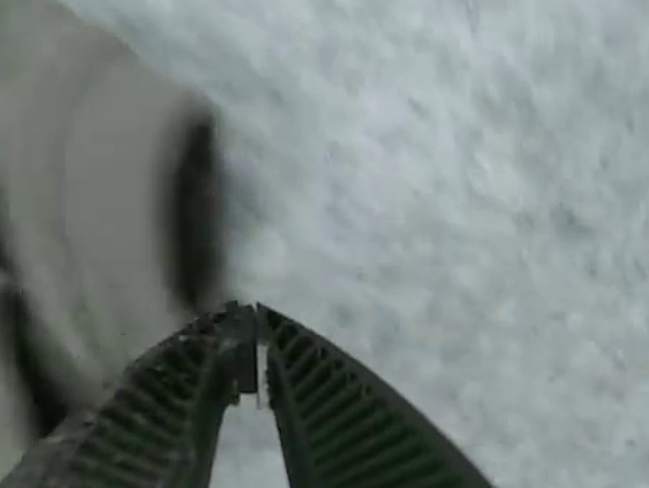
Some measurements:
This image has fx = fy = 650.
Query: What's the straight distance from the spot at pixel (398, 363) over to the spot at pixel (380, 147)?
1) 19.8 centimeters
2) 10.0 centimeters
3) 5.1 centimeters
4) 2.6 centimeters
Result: 3) 5.1 centimeters
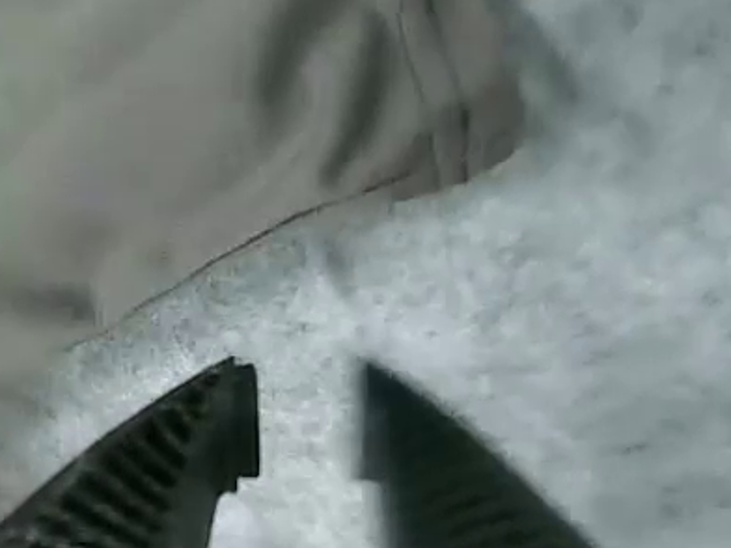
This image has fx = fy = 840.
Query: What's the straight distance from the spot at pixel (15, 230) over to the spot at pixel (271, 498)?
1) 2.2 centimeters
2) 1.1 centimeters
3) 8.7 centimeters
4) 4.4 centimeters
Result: 3) 8.7 centimeters
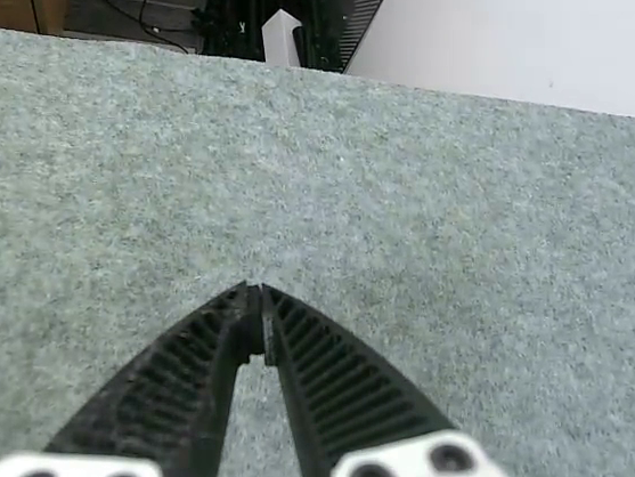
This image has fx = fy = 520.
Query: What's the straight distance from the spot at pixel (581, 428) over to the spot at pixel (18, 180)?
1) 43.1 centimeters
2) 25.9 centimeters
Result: 2) 25.9 centimeters
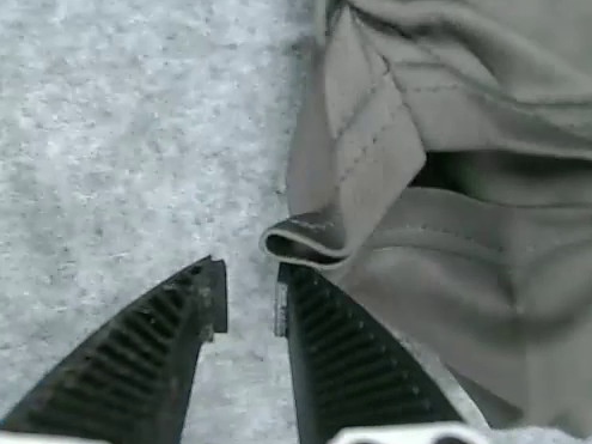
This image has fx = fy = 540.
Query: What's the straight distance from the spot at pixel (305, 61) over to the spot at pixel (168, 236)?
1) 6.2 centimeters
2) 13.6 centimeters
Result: 1) 6.2 centimeters
